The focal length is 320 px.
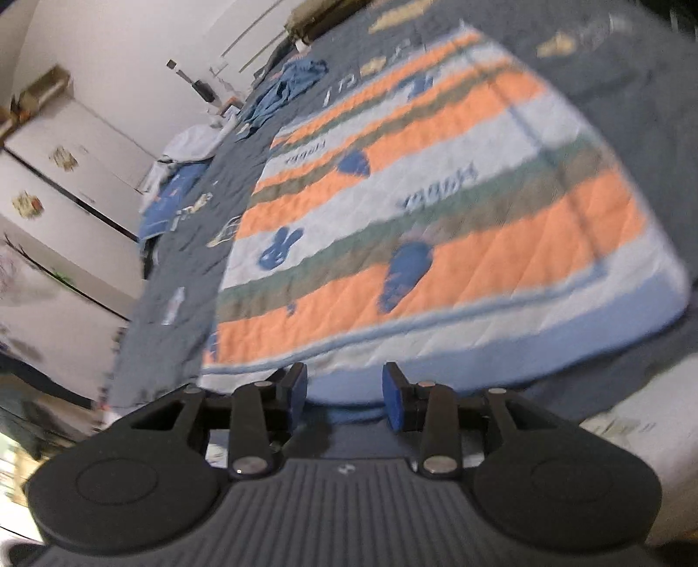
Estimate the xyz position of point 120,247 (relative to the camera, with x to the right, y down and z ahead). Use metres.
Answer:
(-1.507, -0.314, 1.783)

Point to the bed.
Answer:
(632,100)

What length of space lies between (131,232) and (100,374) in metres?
1.03

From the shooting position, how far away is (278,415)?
0.306 ft

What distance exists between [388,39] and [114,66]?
2166 millimetres

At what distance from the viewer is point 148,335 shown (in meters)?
0.55

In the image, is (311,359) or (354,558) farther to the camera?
(311,359)

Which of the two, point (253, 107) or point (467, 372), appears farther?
point (253, 107)

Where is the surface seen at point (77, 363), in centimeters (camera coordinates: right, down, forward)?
(-186.3, 48.3, 164.5)

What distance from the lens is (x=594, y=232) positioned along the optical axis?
129 mm

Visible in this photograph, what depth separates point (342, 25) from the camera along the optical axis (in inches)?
38.74

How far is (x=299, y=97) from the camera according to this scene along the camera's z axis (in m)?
0.65

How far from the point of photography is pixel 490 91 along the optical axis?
0.712 feet

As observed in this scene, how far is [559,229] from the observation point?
0.14m

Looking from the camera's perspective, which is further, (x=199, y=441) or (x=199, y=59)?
(x=199, y=59)

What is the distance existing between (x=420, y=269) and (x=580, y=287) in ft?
0.31

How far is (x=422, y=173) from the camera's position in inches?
9.00

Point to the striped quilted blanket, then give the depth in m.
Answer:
(436,227), 0.198 m

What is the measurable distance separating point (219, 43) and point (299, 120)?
5.139 ft
